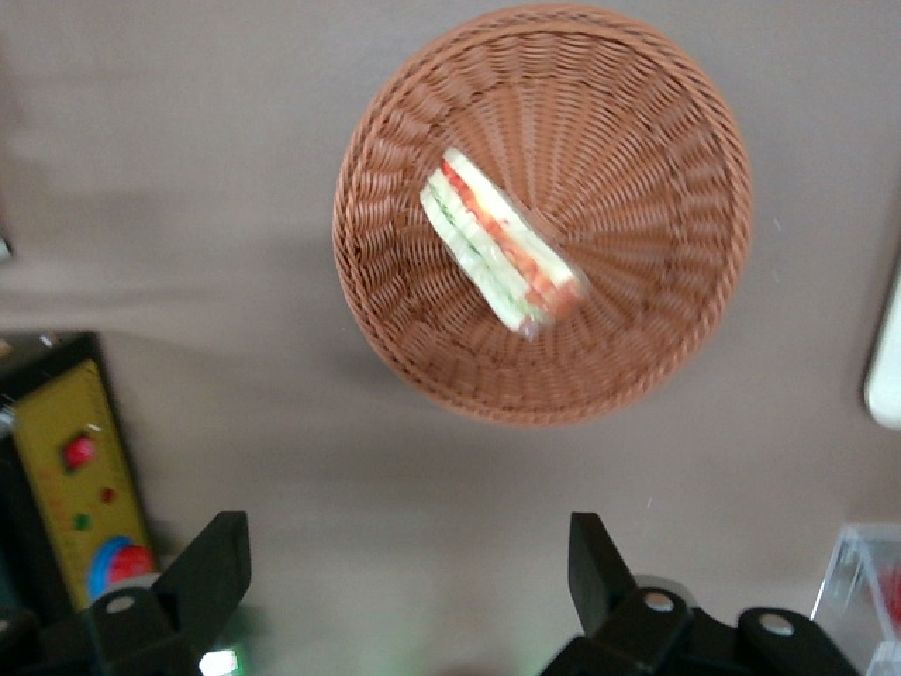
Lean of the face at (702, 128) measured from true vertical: 27°
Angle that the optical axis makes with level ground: 70°
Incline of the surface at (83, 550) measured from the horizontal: 90°
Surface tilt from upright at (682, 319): 37°
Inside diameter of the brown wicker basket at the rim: 27.2 cm
